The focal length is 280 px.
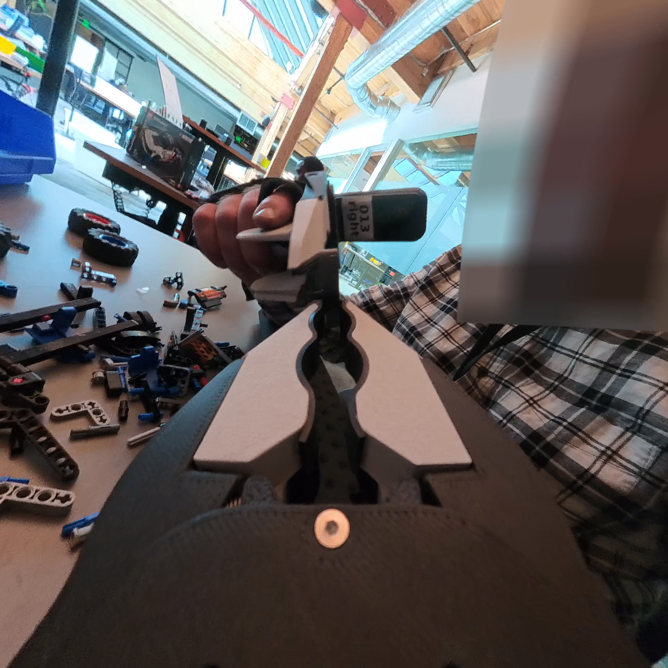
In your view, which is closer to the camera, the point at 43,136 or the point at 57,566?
the point at 57,566

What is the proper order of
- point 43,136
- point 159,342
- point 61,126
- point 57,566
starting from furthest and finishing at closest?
point 61,126, point 43,136, point 159,342, point 57,566

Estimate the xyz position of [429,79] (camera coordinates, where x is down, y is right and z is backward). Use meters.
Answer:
(-3.248, 1.214, -3.576)

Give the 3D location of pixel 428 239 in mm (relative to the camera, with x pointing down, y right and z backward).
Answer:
(-1263, 1272, -3760)

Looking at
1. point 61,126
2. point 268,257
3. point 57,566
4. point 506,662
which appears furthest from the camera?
point 61,126

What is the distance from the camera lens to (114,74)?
4.51 metres

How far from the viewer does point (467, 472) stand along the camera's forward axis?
62 millimetres

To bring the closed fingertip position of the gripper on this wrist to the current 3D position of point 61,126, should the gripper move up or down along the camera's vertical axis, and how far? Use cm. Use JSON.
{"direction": "up", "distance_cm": 265.2}

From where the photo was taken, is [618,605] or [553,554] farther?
[618,605]

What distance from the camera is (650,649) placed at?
0.736 feet

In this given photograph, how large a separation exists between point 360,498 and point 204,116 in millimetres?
6610

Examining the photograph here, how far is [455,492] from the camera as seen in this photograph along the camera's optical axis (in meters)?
0.06

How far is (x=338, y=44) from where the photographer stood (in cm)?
314.7

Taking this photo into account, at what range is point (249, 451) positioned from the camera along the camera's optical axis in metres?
0.07

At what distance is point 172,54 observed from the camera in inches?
179.76

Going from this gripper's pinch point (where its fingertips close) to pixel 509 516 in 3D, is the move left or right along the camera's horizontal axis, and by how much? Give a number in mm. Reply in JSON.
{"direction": "right", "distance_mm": 34}

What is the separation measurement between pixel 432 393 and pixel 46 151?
25.45 inches

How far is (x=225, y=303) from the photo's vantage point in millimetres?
452

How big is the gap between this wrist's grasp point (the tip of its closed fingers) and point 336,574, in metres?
0.12

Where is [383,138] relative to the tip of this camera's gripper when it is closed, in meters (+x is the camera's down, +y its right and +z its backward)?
(-2.927, 0.740, -4.062)

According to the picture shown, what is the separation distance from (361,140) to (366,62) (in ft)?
5.64

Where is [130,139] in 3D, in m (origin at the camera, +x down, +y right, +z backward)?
(-1.042, -1.088, -1.502)

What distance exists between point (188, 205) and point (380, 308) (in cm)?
139.0

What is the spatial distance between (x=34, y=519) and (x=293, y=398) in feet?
0.50

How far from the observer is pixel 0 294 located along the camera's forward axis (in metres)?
0.23

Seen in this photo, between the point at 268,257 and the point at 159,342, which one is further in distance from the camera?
the point at 159,342
